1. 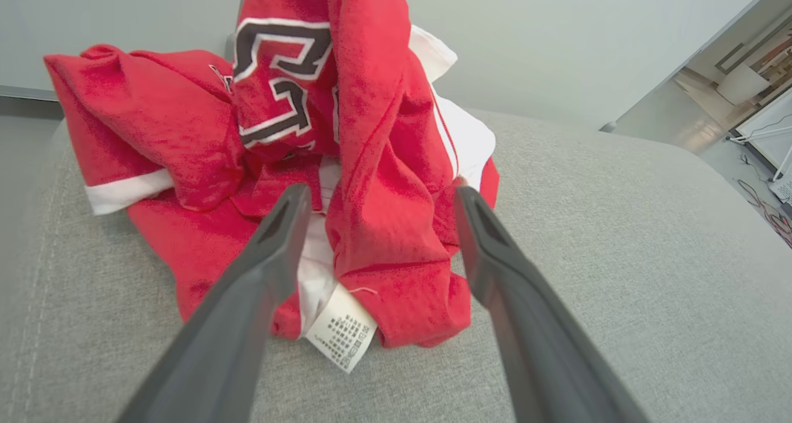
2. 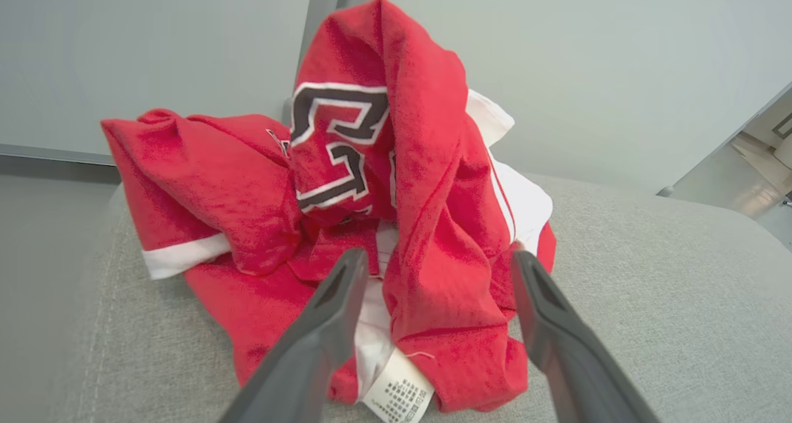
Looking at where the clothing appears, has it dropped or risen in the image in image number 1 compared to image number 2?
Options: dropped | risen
risen
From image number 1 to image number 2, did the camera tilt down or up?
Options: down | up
up
